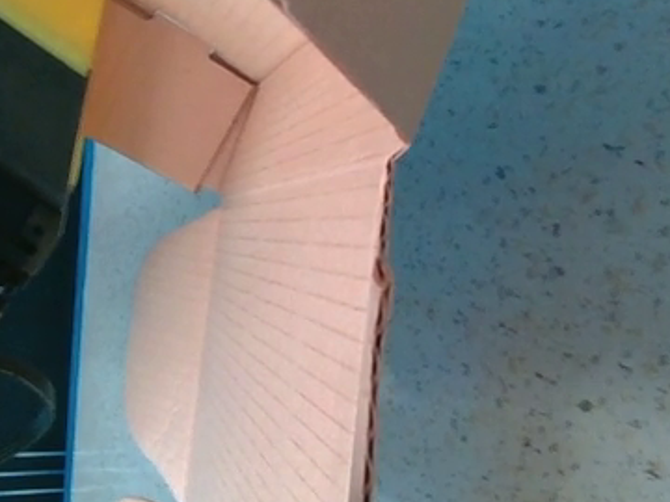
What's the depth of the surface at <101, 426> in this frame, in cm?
57.7 centimeters, roughly.
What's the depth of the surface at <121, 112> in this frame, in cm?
26.5 centimeters, roughly.
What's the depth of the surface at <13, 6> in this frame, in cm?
19.2 centimeters, roughly.
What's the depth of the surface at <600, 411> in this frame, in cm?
18.1 centimeters, roughly.
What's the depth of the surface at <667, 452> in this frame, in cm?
16.4 centimeters, roughly.
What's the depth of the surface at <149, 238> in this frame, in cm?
51.4 centimeters, roughly.
